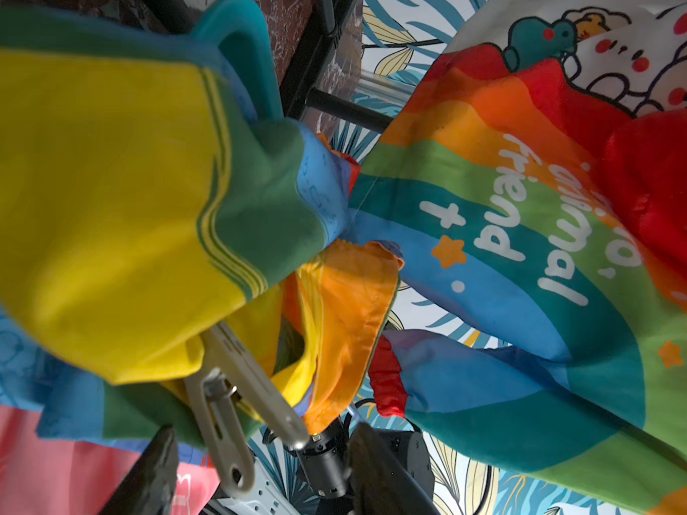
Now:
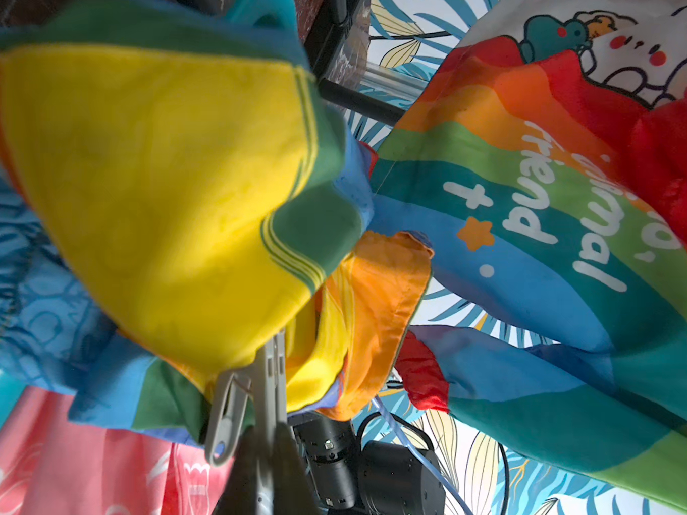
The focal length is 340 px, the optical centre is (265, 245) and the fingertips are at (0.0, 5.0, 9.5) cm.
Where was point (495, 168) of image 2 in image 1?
[470, 186]
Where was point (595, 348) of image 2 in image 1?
[553, 358]
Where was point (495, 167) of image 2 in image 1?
[470, 185]
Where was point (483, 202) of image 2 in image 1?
[456, 221]
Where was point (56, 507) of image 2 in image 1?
out of view
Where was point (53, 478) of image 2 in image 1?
[19, 490]
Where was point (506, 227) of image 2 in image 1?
[477, 245]
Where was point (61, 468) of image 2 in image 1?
[27, 481]
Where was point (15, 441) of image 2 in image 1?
out of view
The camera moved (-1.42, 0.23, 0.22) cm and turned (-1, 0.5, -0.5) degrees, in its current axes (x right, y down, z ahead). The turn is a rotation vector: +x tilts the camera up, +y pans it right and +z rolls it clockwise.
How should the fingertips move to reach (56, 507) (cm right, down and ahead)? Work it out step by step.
In image 1: out of view, so can't triangulate
Depth ≈ 11.6 cm
Right of the camera ≈ -7.1 cm
Down from the camera ≈ 8.4 cm
Offset = (right, down, depth) − fingertips = (-7.1, 8.4, 11.6) − (0.0, 5.0, 9.5) = (-7.1, 3.4, 2.1) cm
Would closing now pinch that exact spot? no
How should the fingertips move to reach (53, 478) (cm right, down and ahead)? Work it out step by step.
In image 1: (19, 490)
Lens distortion: small
Without the rotation = (19, 490) rotated by (1, -0.5, 0.5) degrees = (15, 480)
Disparity in x = 15 − 53 = -38 px
Pixels from centre = 15 − 265 = -250 px
Depth = (focal length × move right − pixels from centre × move ahead) / disparity = (340 × (-1.42) − (-250) × 0.22) / (-38) = (-482.8 − (-55)) / (-38) = -427.8 / (-38) = 11.3 cm
Right of the camera ≈ -7.1 cm
Down from the camera ≈ 7.3 cm
Offset = (right, down, depth) − fingertips = (-7.1, 7.3, 11.3) − (0.0, 5.0, 9.5) = (-7.1, 2.3, 1.8) cm
Would closing now pinch that exact spot? no
